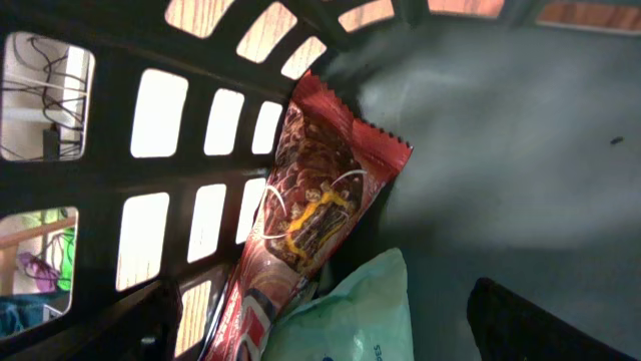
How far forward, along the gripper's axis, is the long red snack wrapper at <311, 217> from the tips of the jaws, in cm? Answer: ~3.7 centimeters.
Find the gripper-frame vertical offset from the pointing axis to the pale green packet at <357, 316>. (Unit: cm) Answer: Down: 2.6 centimeters.
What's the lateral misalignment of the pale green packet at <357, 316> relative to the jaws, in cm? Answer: Right: 1.4 centimeters.
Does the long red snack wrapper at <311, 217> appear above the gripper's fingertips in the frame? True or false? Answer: True.
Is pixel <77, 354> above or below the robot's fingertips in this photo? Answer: Below.
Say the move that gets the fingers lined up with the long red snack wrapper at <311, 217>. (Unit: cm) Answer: Left: 0.3 centimeters / up: 0.4 centimeters.
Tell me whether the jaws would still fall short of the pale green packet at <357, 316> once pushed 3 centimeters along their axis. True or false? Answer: False.
